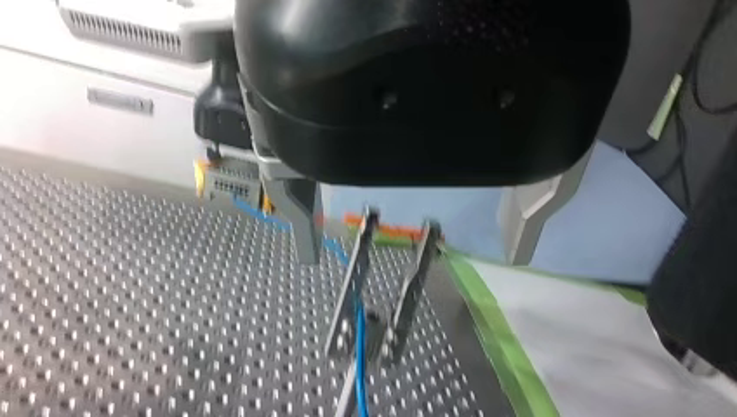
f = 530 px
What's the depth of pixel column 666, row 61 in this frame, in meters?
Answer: Around 1.05 m.
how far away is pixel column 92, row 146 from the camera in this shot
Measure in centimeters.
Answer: Around 105 cm.
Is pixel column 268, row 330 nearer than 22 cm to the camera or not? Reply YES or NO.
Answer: NO.
